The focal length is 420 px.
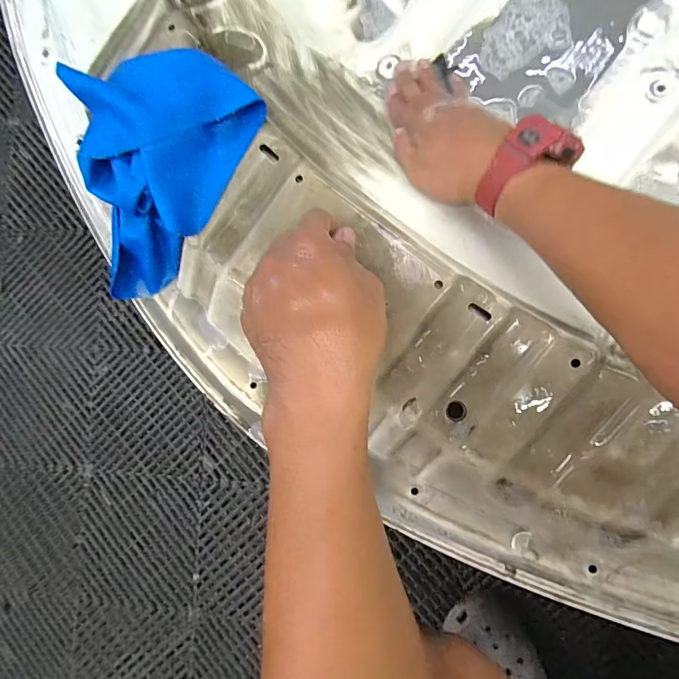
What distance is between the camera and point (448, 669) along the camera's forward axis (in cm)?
28.0

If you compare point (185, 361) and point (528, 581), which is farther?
point (185, 361)

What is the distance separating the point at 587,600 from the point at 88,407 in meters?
0.72

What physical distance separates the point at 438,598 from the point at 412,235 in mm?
514

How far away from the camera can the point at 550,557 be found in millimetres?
346

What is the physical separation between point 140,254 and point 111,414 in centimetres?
38.6

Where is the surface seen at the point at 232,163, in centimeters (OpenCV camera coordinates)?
(-9.6, -15.9, 37.6)

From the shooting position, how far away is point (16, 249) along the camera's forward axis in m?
0.73

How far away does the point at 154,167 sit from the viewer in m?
0.35

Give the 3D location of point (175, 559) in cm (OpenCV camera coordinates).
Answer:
(-25.5, 34.2, 65.0)

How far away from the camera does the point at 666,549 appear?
0.31 m

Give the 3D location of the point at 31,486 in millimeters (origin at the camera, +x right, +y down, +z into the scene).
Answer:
(-513, 246, 698)

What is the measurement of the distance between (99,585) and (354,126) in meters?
0.76

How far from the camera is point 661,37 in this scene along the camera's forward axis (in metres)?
0.41

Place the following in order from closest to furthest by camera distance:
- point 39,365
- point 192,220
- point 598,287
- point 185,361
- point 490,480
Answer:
point 598,287
point 490,480
point 192,220
point 185,361
point 39,365

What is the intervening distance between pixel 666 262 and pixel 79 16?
1.814ft

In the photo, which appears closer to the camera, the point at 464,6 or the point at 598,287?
the point at 598,287

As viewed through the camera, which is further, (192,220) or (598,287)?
(192,220)

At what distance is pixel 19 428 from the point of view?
0.71 metres

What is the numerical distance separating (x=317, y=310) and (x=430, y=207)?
0.20 meters

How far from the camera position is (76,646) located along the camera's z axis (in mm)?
663

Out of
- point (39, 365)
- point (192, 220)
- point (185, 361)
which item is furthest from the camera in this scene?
point (39, 365)

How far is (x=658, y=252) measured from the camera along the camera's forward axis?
226 mm
